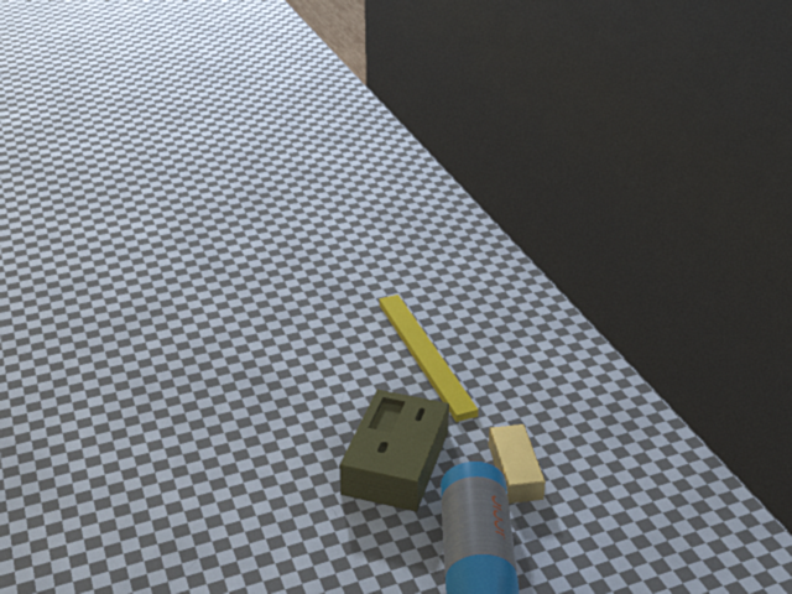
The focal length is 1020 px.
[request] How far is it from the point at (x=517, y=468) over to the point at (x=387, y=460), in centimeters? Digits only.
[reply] 9.4
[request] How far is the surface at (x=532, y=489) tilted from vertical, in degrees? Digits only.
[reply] 1
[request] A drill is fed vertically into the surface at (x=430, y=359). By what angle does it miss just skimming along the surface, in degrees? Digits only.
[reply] 89
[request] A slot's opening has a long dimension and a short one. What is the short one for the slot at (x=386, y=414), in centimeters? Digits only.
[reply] 1.8
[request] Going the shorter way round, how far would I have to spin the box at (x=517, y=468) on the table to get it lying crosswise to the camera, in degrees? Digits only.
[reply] 82
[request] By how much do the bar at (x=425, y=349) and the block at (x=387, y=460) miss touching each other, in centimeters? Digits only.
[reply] 1.4
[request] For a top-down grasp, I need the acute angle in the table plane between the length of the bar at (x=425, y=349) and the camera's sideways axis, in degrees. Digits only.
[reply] 69
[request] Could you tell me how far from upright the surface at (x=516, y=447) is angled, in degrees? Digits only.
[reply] 90
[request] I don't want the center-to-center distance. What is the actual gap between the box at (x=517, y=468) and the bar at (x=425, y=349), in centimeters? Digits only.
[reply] 3.3
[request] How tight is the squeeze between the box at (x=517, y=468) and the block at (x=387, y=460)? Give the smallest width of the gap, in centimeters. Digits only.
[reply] 3.3
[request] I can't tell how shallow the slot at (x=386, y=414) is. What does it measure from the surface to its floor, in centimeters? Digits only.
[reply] 0.6
